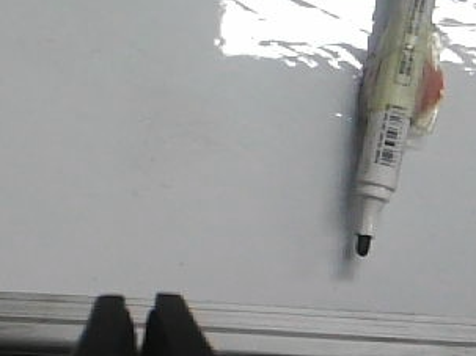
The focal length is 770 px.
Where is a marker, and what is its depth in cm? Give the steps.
Pixel: (395, 76)
Edge pixels: (363, 80), (422, 91)
Size in pixels = √((422 - 363)² + (91 - 80)²) = 60 px
Actual size ≈ 2.2 cm
Depth = focal length × actual size / size in pixels = 770 × 2.2 / 60 = 28.2 cm
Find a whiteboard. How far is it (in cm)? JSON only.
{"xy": [24, 39], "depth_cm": 32.4}
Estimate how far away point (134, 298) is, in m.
0.29
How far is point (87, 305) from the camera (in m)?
0.29
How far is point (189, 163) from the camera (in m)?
0.31
